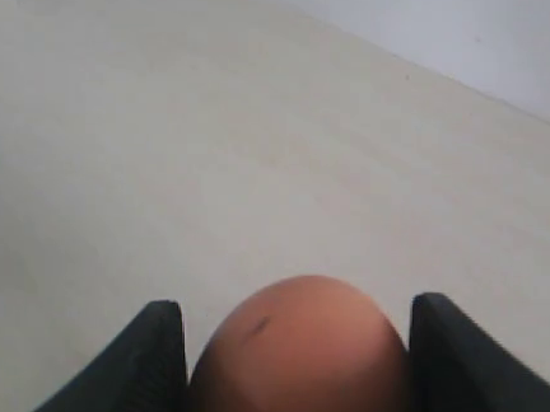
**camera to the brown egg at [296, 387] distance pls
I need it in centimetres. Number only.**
9.7

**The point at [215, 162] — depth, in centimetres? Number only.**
33.7

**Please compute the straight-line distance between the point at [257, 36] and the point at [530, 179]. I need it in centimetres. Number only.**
22.1

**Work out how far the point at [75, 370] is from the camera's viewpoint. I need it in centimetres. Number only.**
24.0

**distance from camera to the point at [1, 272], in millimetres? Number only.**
278

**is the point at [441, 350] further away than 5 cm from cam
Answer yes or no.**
yes

